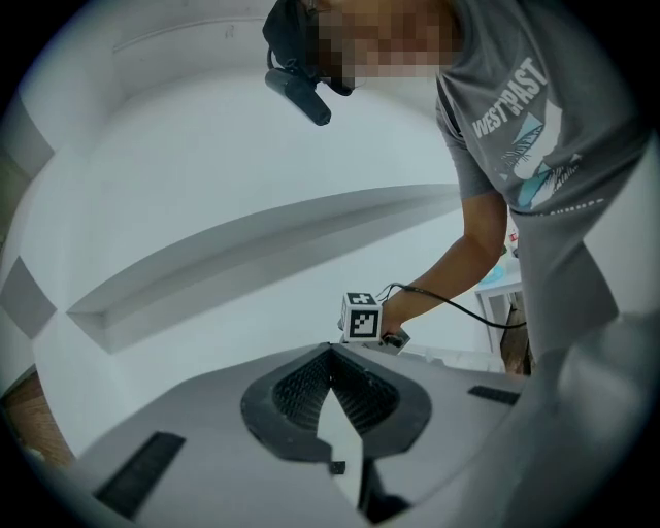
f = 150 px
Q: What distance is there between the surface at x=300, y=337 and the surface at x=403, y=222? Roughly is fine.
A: Around 69 cm.
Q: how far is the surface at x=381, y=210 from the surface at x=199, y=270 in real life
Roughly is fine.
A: Estimated: 75 cm.
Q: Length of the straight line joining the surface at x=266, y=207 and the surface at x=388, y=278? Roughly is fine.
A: About 51 cm apart.
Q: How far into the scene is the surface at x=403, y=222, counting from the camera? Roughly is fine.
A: It's 72 cm away.
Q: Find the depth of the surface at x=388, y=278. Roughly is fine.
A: 61 cm, roughly.
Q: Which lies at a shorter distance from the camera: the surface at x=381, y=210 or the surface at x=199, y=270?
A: the surface at x=199, y=270
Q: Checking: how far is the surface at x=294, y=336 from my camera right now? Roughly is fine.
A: Around 46 cm.
